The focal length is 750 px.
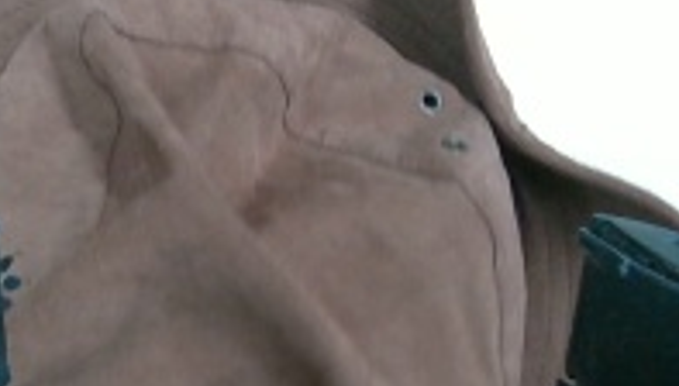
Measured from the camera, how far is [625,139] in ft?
1.219

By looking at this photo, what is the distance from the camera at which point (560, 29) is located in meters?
0.368

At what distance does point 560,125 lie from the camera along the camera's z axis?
0.359 m

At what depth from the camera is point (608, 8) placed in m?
0.381
